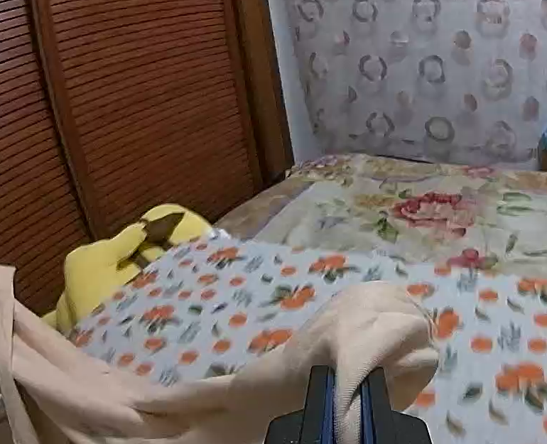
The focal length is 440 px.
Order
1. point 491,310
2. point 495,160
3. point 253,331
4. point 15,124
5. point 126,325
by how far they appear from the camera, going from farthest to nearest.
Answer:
point 495,160, point 15,124, point 126,325, point 253,331, point 491,310

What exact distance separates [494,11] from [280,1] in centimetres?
113.1

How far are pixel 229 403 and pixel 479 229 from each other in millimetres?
1039

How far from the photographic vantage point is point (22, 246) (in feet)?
3.035

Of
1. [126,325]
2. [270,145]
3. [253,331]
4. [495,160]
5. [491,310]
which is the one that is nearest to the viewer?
[491,310]

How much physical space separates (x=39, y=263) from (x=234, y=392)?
3.221 feet

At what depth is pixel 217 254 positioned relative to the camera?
0.609 meters

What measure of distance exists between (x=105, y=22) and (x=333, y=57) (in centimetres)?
148.1

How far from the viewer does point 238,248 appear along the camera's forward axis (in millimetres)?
612

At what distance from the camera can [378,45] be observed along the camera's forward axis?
2.057 metres

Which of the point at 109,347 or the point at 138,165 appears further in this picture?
the point at 138,165

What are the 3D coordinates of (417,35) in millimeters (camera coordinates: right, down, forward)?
(660, -925, 1924)

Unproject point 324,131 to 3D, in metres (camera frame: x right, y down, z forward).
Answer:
(0.279, -0.517, 2.465)

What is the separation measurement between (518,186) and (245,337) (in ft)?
3.708

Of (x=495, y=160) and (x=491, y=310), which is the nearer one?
(x=491, y=310)

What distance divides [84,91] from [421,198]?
1008 mm

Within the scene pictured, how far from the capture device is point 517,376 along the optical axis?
29.8 cm

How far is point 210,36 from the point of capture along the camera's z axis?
133.0 centimetres

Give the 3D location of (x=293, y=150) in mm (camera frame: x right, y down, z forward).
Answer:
(111, -414, 2544)

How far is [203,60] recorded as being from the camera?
1322 millimetres

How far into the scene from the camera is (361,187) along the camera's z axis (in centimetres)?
142.6

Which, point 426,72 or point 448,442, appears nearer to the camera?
point 448,442

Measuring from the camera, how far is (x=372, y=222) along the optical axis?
1.187 m
